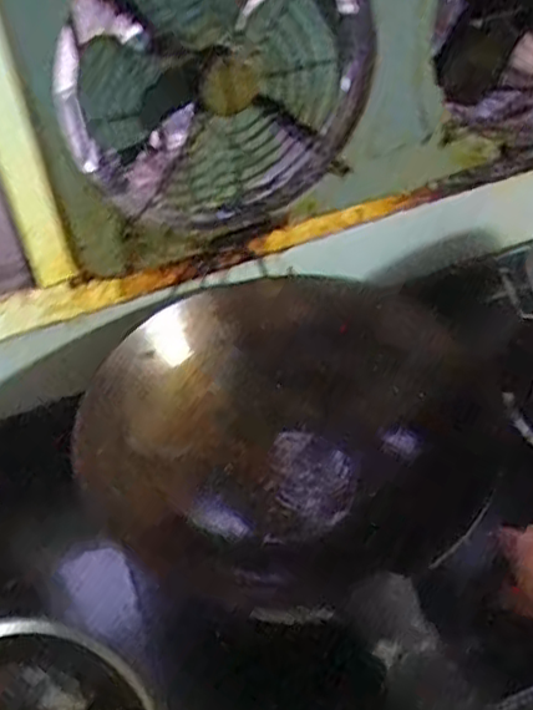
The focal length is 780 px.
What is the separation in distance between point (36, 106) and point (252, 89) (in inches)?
8.21

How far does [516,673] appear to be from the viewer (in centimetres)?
68.8

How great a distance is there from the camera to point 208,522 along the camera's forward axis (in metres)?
0.72

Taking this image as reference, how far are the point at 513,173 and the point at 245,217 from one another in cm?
41.6

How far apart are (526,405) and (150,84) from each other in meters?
0.52

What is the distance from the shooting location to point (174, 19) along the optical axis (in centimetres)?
71.3

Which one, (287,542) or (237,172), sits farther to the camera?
(237,172)

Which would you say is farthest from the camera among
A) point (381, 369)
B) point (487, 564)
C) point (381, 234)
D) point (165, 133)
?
point (381, 234)

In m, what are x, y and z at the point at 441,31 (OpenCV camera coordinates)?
(0.234, -0.432, 1.043)

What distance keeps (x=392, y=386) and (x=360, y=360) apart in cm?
4.7

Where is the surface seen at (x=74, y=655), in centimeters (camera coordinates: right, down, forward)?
(-16.6, 25.9, 66.9)

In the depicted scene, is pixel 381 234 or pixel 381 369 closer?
pixel 381 369

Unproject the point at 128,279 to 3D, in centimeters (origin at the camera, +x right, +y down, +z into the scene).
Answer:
(-15.1, -8.3, 85.1)

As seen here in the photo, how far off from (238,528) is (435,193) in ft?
1.60

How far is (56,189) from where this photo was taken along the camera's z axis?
2.489 ft

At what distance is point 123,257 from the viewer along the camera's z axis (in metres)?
0.83

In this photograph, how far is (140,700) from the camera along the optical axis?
671 millimetres

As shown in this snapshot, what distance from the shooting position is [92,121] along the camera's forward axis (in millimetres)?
768

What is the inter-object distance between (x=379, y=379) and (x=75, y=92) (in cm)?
44.4

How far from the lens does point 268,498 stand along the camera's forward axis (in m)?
0.79

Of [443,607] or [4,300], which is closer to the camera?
[443,607]

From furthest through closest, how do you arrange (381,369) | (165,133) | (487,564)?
(381,369) > (165,133) > (487,564)

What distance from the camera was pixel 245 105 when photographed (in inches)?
30.80
